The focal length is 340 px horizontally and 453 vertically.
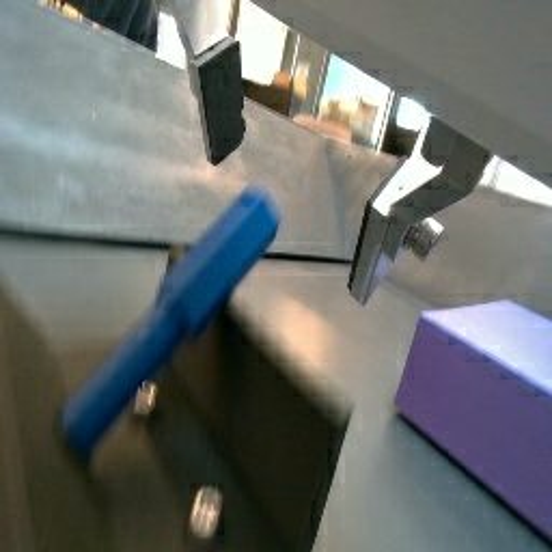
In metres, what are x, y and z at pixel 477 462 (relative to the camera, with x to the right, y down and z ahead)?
(0.114, 0.077, 0.183)

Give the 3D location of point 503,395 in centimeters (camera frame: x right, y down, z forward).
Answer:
(12.2, 4.7, 17.4)

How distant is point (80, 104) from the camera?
12.91 inches

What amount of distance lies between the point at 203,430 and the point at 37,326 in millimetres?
83

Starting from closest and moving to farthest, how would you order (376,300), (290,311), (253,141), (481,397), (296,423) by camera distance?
(296,423)
(481,397)
(290,311)
(376,300)
(253,141)

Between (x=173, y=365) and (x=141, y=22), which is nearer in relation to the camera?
(x=173, y=365)

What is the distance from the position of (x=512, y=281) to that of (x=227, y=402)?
0.438 m

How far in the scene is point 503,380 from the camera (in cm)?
17.4

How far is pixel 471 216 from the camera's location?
46.9 cm

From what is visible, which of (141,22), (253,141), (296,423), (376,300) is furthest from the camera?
(141,22)

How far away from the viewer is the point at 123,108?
14.18 inches

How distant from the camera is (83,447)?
0.357ft

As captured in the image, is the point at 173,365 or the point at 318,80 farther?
the point at 318,80

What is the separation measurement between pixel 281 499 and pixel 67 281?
0.191 metres

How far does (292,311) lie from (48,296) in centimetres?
19.1

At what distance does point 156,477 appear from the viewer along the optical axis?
11.8 cm

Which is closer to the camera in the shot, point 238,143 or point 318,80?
point 238,143

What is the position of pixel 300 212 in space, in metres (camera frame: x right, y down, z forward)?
(0.047, -0.073, 0.517)

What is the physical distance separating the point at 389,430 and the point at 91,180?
0.964ft

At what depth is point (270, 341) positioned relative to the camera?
0.127m

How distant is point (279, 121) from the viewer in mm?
568

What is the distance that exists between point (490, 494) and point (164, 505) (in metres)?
0.171

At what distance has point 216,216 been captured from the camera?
0.398 m
